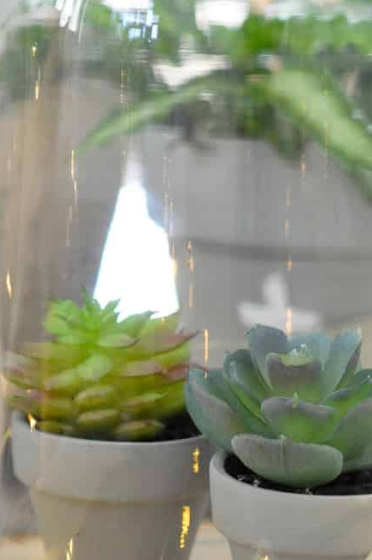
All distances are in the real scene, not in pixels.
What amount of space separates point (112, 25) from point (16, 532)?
212 millimetres

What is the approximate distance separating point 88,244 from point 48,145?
0.18ft

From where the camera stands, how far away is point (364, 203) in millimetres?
649

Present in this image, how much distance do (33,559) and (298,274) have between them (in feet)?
0.86

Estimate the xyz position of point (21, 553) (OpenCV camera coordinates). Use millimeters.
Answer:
(-68, 113, 556)

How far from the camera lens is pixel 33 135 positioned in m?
0.57

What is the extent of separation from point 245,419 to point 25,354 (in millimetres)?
114

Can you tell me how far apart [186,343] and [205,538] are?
0.09 meters

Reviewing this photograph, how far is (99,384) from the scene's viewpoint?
0.51m

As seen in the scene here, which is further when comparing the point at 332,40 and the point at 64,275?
the point at 332,40

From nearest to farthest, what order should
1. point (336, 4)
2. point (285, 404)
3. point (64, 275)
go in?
point (285, 404) < point (64, 275) < point (336, 4)

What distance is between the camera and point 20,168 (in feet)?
1.88

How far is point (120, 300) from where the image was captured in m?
0.52

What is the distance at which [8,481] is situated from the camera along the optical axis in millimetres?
562

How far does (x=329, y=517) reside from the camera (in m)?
0.46

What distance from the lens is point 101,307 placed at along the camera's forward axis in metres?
0.52

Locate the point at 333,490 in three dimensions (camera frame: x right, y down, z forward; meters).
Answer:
(0.05, 0.07, 0.47)

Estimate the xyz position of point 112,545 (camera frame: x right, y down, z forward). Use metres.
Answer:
(-0.03, 0.10, 0.51)

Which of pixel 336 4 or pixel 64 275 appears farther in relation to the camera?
pixel 336 4

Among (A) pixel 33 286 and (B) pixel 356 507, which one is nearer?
(B) pixel 356 507

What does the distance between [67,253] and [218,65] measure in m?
0.18

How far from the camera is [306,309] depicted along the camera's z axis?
2.67 ft

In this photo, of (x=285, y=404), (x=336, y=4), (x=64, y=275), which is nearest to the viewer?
(x=285, y=404)
